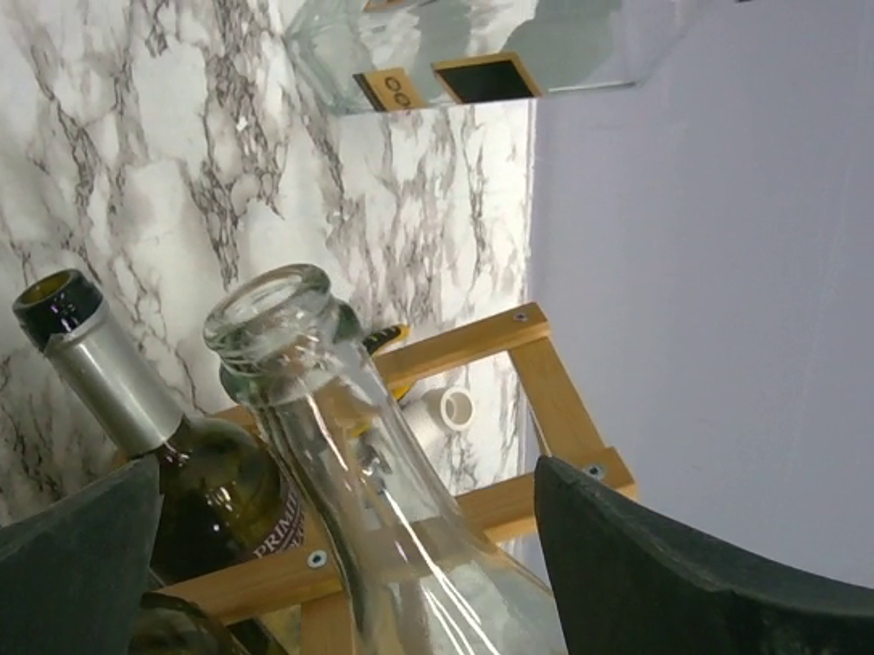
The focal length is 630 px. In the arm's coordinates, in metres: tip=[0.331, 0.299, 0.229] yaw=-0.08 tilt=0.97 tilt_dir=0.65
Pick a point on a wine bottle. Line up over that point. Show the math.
Wine bottle: at (182, 467)
Spot straight below the gripper: (107, 384)
Offset right in the image ≈ 0.022 m
Offset up in the image ≈ -0.038 m
Image right, in the arm's axes = (cos(yaw), sin(yaw)) = (cos(-0.08), sin(-0.08)) = (0.997, -0.080)
Image up, in the arm's axes = (-sin(yaw), cos(yaw)) = (0.080, 0.997)
Move = offset right * image right + offset up * image up = 0.022 * (0.997, -0.080) + (-0.038) * (0.080, 0.997) = (0.019, -0.040) m
Goal = tip + move = (0.331, 0.299) + (0.019, -0.040) = (0.350, 0.259) m
Length of the move = sqrt(0.019^2 + (-0.040)^2) = 0.044 m
Lined up before the move (within 0.02 m)? 0.044 >= 0.02, so no
